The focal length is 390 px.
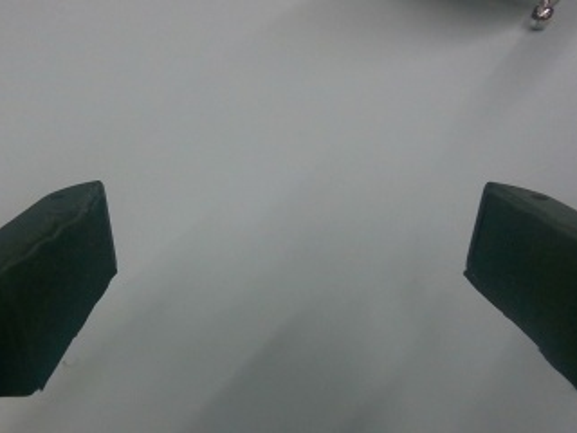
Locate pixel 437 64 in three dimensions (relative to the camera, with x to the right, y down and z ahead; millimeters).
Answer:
(81, -83, 218)

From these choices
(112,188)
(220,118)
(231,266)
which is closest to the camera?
(231,266)

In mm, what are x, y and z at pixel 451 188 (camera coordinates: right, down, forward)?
(67, -12, 166)

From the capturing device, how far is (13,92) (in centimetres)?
22.8

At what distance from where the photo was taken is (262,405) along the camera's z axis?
11.8 centimetres

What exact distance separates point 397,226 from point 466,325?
1.70 inches

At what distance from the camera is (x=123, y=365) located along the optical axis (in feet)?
0.417

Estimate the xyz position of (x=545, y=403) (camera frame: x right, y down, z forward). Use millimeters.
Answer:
(74, 54, 116)

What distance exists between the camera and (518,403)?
116mm

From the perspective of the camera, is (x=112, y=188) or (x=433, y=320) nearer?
(x=433, y=320)

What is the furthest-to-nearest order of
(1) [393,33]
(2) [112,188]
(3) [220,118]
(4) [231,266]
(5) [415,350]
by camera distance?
(1) [393,33], (3) [220,118], (2) [112,188], (4) [231,266], (5) [415,350]

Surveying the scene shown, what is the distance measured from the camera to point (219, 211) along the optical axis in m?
0.164

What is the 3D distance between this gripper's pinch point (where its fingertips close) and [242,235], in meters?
0.053

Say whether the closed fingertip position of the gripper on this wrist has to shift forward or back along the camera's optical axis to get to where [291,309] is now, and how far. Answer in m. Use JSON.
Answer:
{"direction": "forward", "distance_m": 0.029}

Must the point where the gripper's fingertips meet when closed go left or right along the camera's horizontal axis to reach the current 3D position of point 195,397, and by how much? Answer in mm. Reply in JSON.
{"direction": "left", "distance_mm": 27}

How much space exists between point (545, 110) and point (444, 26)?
0.086 metres

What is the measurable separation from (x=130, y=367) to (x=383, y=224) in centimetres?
10.5

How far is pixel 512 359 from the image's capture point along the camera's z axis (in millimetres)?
124

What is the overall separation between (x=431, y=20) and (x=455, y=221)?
15.2 cm

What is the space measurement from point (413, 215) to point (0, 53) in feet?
0.954

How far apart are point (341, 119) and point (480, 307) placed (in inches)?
4.18

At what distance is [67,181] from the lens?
18.1 cm

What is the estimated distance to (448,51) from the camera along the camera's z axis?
224mm

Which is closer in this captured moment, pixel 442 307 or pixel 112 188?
pixel 442 307

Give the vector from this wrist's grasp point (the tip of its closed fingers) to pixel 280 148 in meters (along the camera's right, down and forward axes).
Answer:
(-0.002, -0.027, 0.078)

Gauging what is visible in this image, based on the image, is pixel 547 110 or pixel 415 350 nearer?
pixel 415 350

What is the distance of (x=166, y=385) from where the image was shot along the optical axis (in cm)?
12.3
